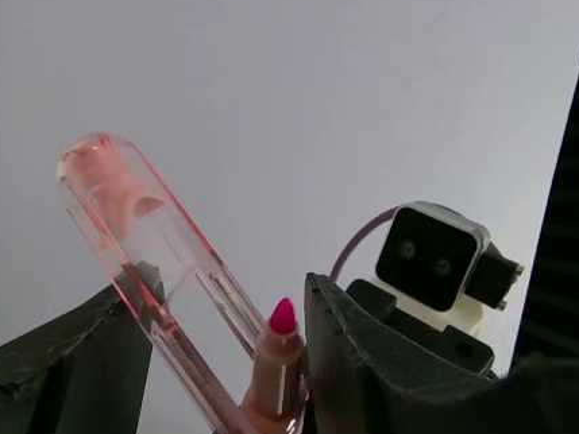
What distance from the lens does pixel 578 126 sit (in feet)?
7.594

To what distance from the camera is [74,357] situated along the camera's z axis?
0.268 ft

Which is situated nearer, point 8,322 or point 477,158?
point 8,322

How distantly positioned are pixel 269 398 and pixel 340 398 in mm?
34

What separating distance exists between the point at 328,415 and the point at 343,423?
0.017 m

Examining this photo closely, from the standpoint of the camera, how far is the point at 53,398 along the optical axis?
0.071 meters

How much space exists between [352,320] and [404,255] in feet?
0.533

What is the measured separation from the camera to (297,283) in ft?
2.427

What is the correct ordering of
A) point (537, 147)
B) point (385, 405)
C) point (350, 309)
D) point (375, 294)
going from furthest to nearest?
1. point (537, 147)
2. point (375, 294)
3. point (350, 309)
4. point (385, 405)

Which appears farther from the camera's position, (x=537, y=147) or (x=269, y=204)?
(x=537, y=147)

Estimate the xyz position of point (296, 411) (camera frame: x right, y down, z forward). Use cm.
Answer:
(0.1, 4.6, 12.5)

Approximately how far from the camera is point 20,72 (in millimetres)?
633

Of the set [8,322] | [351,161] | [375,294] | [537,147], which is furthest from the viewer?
[537,147]

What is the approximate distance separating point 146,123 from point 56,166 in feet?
0.416

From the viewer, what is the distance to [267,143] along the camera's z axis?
717mm

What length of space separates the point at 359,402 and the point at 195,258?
0.210 feet

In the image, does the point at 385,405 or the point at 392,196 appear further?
the point at 392,196

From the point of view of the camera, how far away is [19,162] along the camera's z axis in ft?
2.098

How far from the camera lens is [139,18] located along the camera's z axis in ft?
2.186

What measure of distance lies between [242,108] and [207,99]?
0.048m

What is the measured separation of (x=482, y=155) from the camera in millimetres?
794

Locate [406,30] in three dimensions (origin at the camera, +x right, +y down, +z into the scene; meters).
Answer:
(0.163, -0.261, 0.754)

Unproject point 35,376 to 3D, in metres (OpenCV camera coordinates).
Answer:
(-0.035, 0.022, 0.070)
